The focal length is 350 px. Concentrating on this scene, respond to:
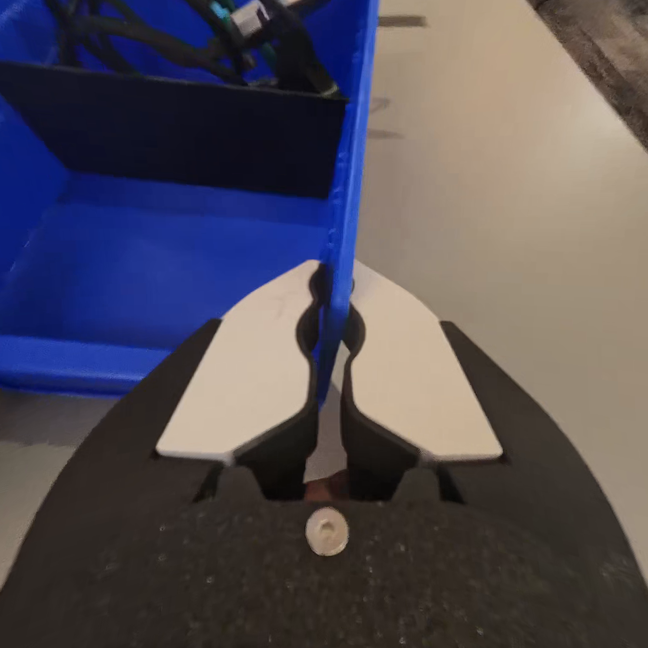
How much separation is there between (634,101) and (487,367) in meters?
2.000

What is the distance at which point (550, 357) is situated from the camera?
201mm

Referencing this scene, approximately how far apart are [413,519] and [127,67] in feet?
0.885

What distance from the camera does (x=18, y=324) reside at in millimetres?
198

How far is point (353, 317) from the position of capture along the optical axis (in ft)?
0.321

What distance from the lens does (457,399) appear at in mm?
75

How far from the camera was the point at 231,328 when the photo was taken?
9.3cm

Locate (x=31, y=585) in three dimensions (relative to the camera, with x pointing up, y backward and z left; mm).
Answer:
(-34, -52, 39)

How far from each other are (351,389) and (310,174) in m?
0.180

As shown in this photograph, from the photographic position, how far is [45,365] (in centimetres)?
13.8

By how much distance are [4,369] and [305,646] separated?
15.2 centimetres

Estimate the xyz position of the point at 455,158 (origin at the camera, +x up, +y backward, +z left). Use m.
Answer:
(0.135, -0.267, -0.107)

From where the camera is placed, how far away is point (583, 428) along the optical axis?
7.31 inches

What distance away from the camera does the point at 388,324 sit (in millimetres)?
94

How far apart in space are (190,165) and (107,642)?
23.2cm

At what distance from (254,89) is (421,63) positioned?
9.60 inches

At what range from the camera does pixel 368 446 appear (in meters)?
0.073

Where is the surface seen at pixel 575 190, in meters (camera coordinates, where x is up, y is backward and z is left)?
(0.103, -0.254, -0.192)
